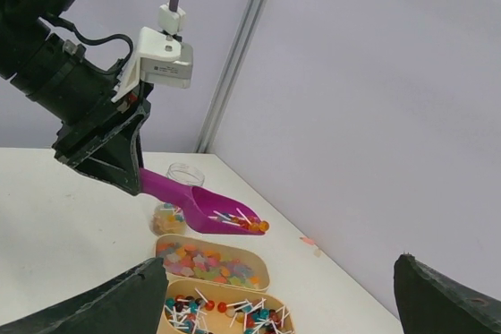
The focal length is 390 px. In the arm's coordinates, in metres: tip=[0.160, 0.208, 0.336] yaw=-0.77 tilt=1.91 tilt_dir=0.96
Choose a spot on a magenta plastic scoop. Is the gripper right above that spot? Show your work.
Magenta plastic scoop: pixel (204, 205)
Where the gripper would land: below the image
Error right in the image ≈ -0.035 m
Error up in the image ≈ 0.300 m
Image right, in the arm's axes = (cos(yaw), sin(yaw)) = (cos(-0.77), sin(-0.77)) = (0.718, -0.696)
Image up, in the arm's axes = (-sin(yaw), cos(yaw)) = (0.696, 0.718)
Move = error right × image right + error up × image up = -0.035 × (0.718, -0.696) + 0.300 × (0.696, 0.718) = (0.184, 0.240) m
Goal = tip + move = (0.160, 0.208) + (0.184, 0.240) = (0.344, 0.448) m
Distance to move = √(0.184² + 0.240²) = 0.302 m
Lined up (within 0.02 m)? 0.302 ≥ 0.02, so no
